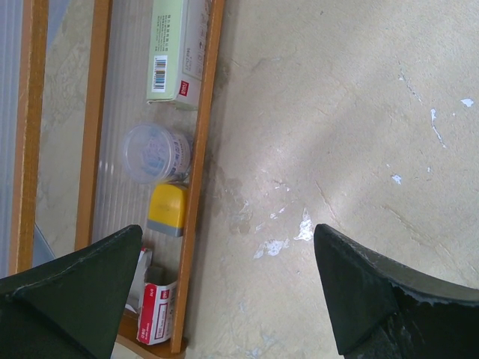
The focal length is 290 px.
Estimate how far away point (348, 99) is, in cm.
24.5
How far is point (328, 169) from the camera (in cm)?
25.4
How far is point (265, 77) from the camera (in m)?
0.278
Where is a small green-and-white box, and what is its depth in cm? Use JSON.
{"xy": [178, 20], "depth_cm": 25.1}
